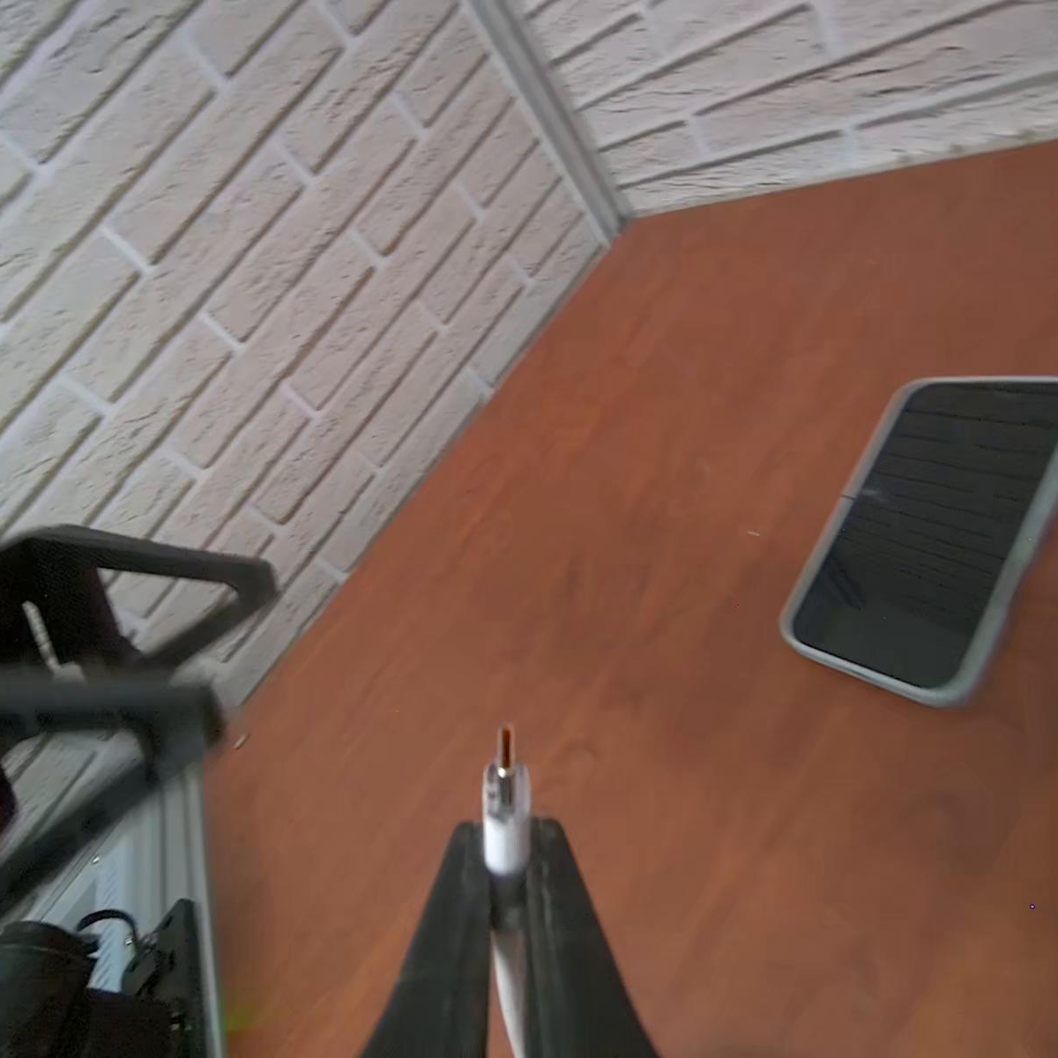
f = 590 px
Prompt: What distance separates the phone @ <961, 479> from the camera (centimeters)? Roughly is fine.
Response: From the viewpoint of this photo, the phone @ <961, 479> is 27 centimeters away.

